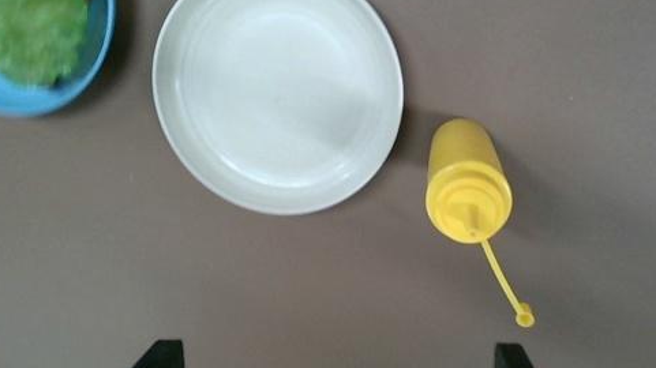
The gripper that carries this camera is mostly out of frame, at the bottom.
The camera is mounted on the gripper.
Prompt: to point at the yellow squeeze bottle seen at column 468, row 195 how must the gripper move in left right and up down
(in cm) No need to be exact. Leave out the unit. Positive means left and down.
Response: -6, -3

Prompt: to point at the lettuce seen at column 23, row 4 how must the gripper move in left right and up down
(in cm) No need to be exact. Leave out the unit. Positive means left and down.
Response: 26, -15

